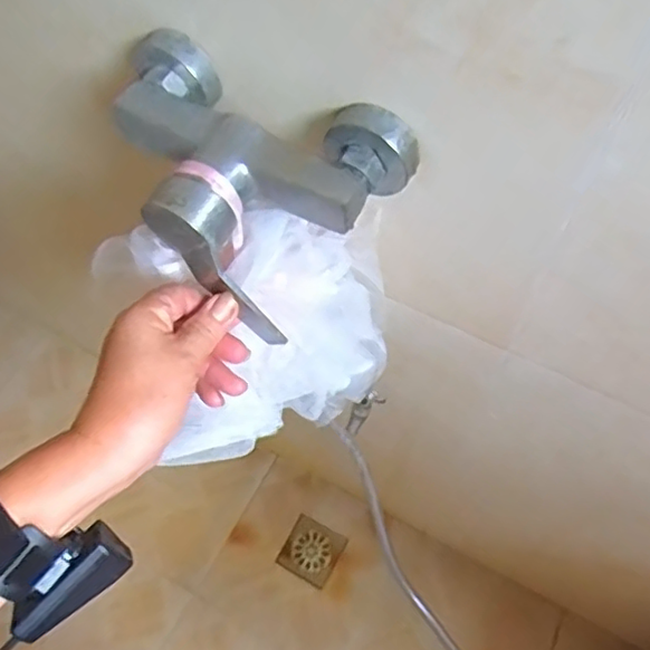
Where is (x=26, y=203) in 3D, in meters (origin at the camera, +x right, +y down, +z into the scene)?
(-0.639, -0.259, 1.431)

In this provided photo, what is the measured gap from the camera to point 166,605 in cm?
124.6

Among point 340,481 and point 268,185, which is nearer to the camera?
point 268,185

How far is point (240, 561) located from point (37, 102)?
0.912 meters

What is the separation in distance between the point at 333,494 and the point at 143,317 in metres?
1.023

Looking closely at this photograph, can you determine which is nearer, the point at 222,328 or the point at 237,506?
the point at 222,328

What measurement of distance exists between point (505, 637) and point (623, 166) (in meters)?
1.061

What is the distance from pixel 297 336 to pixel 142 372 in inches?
5.65

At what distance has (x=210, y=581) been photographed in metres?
1.263

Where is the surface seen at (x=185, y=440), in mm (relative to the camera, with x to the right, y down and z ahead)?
(-98, 82, 473)

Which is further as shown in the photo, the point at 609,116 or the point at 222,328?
the point at 222,328

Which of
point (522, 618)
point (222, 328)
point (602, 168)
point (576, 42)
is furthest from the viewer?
point (522, 618)

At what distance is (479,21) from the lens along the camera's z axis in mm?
323

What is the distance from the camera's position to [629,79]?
1.019 feet

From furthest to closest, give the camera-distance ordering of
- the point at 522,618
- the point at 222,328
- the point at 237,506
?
1. the point at 237,506
2. the point at 522,618
3. the point at 222,328

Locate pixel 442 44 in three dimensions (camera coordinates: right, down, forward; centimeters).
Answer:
(6.1, -14.4, 34.4)

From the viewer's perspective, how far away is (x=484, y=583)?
4.017 feet

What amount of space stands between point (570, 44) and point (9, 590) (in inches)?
15.29

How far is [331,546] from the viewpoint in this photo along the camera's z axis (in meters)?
1.278

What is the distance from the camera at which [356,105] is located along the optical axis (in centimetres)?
41.8

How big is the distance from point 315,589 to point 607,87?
1.119 meters

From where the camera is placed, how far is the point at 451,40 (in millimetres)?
339

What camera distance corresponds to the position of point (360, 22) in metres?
0.370
